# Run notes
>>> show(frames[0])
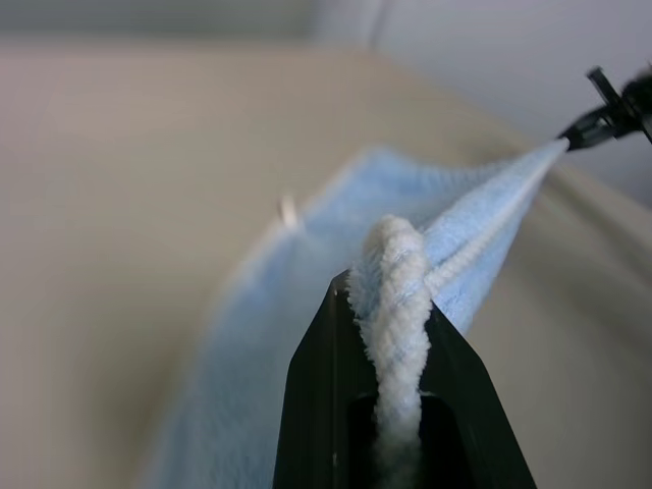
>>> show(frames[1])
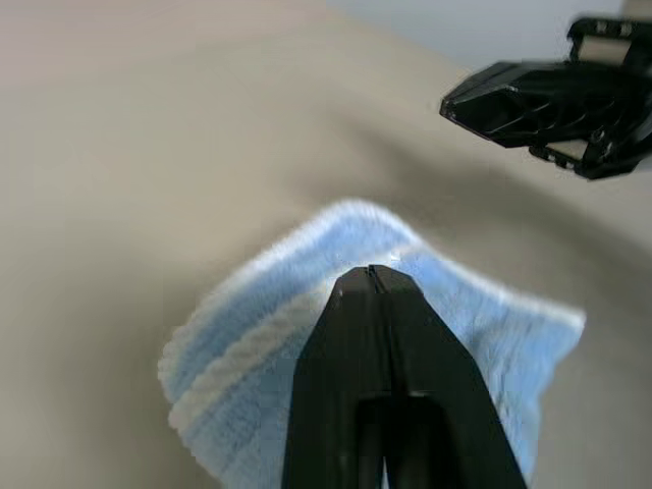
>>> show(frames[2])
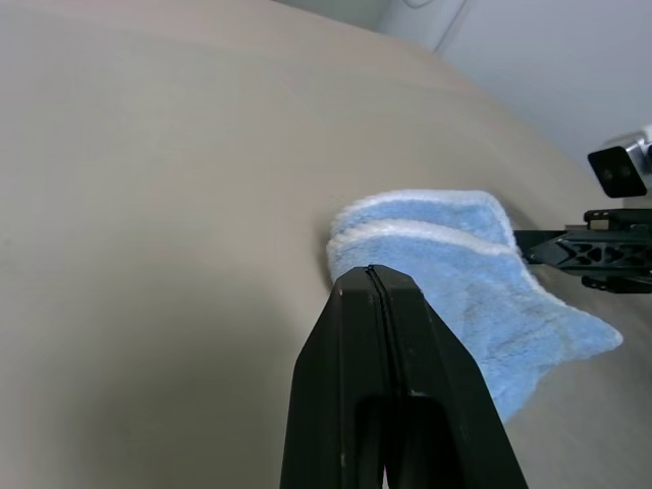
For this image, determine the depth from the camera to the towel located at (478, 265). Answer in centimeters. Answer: 21.4 cm
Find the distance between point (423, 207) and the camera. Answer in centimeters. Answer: 22.6 cm
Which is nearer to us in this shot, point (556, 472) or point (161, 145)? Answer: Point (556, 472)
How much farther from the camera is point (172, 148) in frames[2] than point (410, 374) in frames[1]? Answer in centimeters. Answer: 16.3 cm
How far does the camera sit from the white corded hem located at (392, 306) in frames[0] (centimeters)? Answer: 6.5 cm
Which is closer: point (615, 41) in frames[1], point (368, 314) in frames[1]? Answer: Point (368, 314) in frames[1]
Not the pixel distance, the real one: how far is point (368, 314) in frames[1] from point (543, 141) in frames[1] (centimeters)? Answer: 14.0 cm
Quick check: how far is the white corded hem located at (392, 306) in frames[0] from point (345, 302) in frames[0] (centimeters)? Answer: 1.0 cm
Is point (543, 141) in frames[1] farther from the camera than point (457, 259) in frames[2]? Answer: No
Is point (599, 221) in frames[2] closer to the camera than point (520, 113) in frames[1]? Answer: No
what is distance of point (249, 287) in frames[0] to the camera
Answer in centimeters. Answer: 25.0 cm
